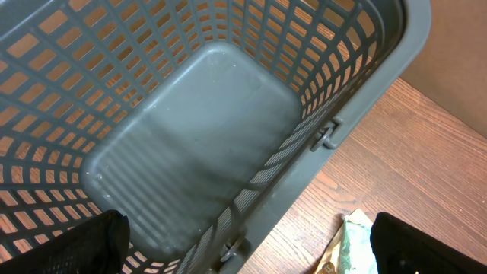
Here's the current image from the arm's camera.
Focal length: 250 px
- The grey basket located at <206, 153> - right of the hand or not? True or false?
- false
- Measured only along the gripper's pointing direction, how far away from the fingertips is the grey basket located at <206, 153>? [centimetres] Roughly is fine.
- roughly 30 cm
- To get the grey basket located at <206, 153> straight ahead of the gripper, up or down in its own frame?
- down
